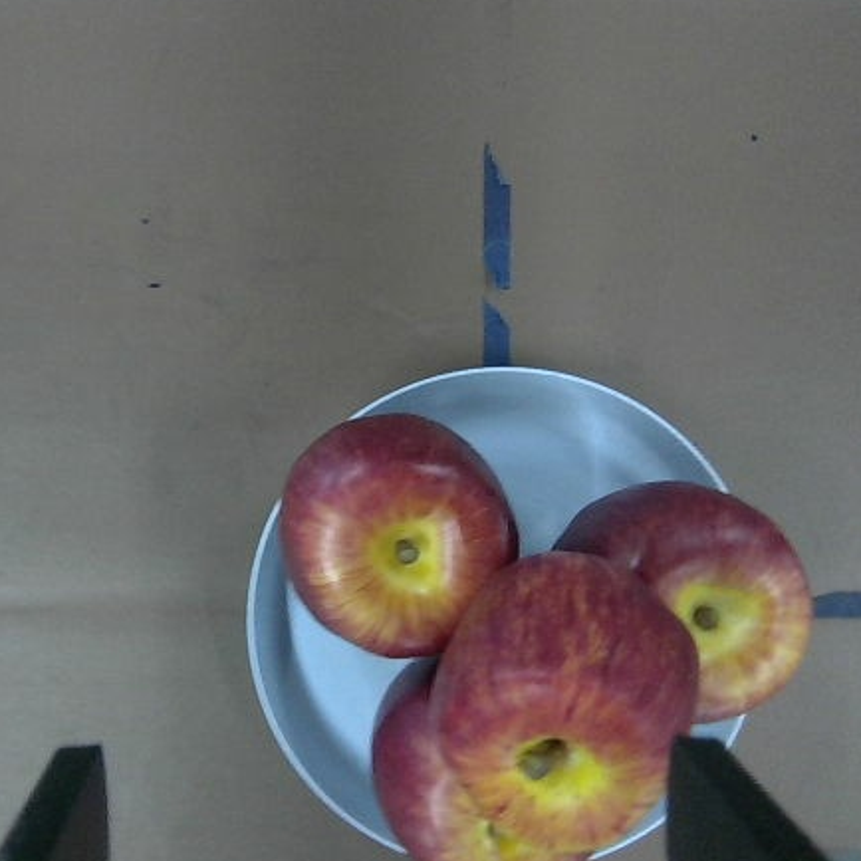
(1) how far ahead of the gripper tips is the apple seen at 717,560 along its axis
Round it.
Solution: I'd say 11 cm.
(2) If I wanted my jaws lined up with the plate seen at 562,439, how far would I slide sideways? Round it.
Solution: About 8 cm right, I think.
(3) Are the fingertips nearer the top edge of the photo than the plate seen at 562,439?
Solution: No.
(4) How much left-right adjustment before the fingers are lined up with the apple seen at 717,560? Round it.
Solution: It comes to 11 cm right.
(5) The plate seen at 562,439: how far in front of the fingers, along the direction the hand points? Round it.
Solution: Roughly 18 cm ahead of the tips.
